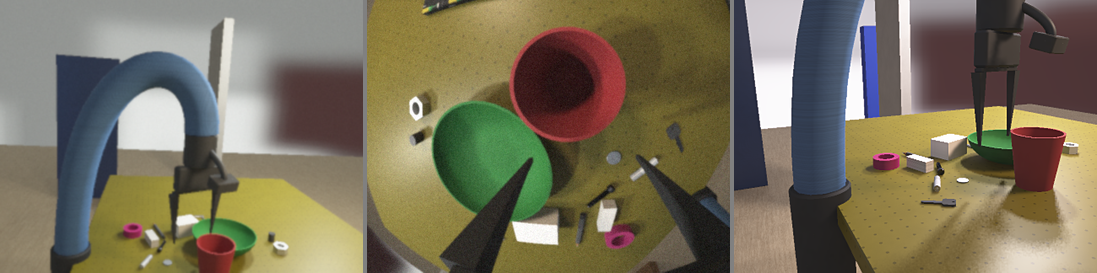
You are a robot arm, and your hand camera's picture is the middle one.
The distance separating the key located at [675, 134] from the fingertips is 14.7 centimetres.
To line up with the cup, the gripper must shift left.
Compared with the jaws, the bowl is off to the left.
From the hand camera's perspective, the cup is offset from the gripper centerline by 6.2 centimetres up.
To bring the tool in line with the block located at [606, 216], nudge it right.
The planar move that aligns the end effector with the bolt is 3.0 centimetres to the right and 9.0 centimetres down.
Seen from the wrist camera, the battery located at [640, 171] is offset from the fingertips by 8.3 centimetres to the right.
